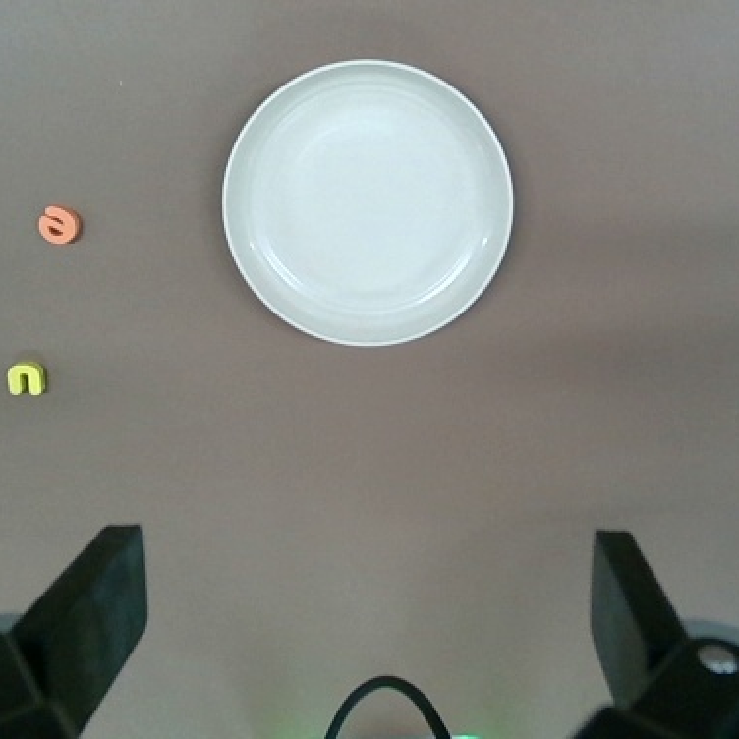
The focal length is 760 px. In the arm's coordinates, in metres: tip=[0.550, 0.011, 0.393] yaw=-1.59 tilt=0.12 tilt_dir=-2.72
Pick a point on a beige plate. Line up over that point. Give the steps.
Beige plate: pixel (368, 203)
Spot straight below the gripper: (375, 229)
Error right in the image: about -0.004 m
Error up in the image: about 0.020 m
Image right, in the arm's axes = (cos(yaw), sin(yaw)) = (cos(-1.59), sin(-1.59)) = (-0.019, -1.000)
Image up, in the arm's axes = (-sin(yaw), cos(yaw)) = (1.000, -0.019)
Move = error right * image right + error up * image up = -0.004 * (-0.019, -1.000) + 0.020 * (1.000, -0.019) = (0.020, 0.004) m
Goal = tip + move = (0.550, 0.011) + (0.020, 0.004) = (0.570, 0.015) m
Distance to move = sqrt(0.020^2 + 0.004^2) = 0.02040 m
Lined up already (within 0.02 m)? 0.02040 >= 0.02, so no
